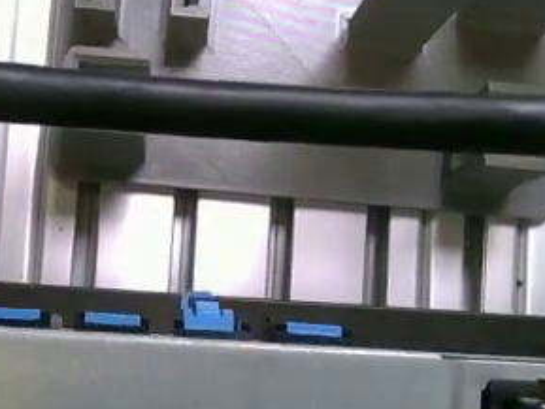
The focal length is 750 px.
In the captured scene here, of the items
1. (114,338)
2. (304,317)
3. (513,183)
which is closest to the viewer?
(114,338)

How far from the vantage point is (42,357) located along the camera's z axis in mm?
120

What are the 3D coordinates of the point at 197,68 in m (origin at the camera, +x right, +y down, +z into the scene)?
(-0.031, -0.055, 0.308)

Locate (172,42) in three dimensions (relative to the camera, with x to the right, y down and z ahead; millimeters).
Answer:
(-41, -65, 306)

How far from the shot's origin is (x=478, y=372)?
0.134 m

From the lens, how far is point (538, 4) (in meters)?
0.313

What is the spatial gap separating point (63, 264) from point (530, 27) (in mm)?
213

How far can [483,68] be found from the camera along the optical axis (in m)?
0.329

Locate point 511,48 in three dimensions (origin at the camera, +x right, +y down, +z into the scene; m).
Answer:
(0.097, -0.063, 0.332)

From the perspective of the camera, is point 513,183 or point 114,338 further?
point 513,183

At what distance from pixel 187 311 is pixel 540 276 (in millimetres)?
209

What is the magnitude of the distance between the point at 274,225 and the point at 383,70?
78 mm

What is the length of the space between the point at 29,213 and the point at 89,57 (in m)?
0.071

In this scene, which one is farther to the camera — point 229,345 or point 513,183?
point 513,183

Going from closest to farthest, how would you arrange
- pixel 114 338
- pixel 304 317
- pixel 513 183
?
pixel 114 338 < pixel 304 317 < pixel 513 183

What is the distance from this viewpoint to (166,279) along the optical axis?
0.973 feet

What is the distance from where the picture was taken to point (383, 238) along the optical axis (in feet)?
1.037

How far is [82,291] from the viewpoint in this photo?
0.277 meters

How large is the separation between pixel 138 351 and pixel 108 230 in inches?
7.07

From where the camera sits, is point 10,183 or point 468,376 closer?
point 468,376

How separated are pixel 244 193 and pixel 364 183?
0.049 metres

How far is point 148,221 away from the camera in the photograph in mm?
300

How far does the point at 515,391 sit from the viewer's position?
0.134 meters
